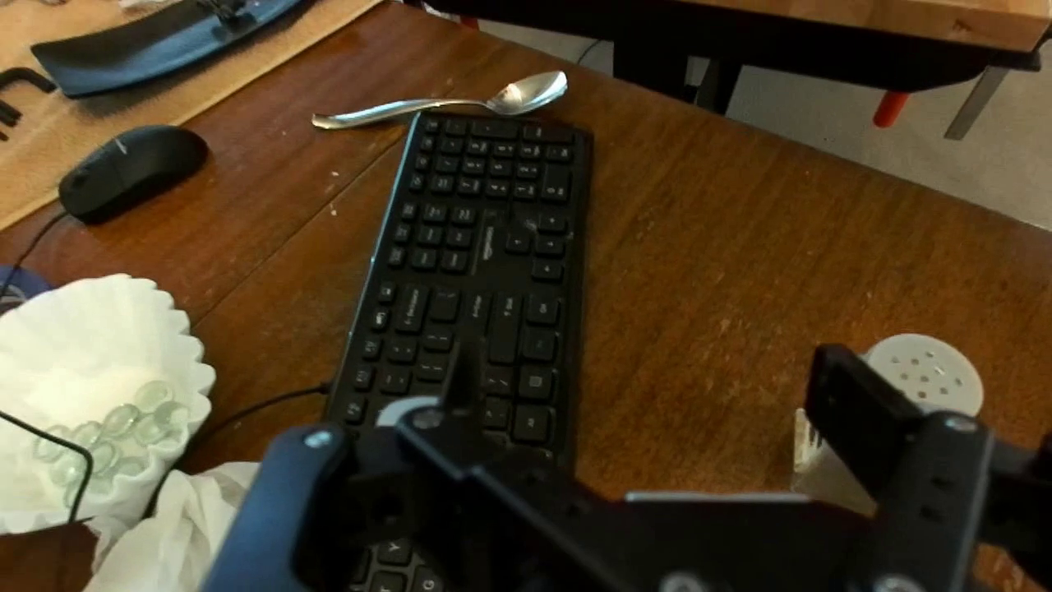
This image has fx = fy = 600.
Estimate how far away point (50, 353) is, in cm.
34.0
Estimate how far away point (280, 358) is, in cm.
37.1
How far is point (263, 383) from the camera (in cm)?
36.2
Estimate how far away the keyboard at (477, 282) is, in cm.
37.5
